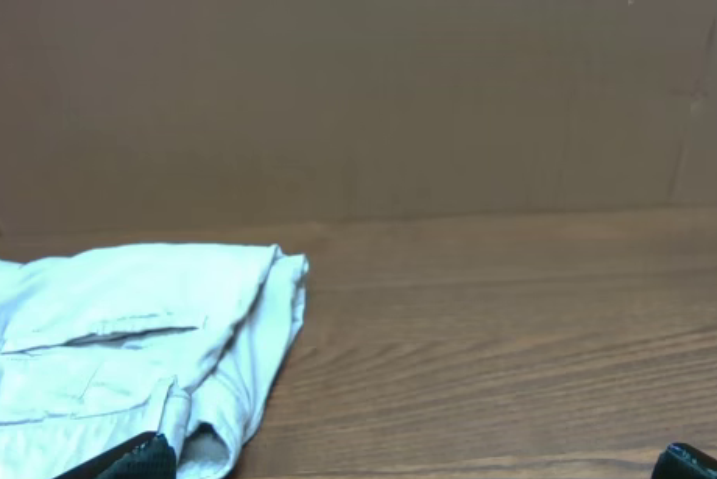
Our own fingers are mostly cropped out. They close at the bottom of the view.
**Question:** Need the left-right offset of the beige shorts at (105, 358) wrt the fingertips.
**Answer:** 20.2 centimetres to the left.

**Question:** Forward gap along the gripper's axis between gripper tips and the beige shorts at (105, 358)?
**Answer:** ~19.9 centimetres.

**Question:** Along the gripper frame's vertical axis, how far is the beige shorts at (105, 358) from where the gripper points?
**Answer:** 11.5 centimetres down.

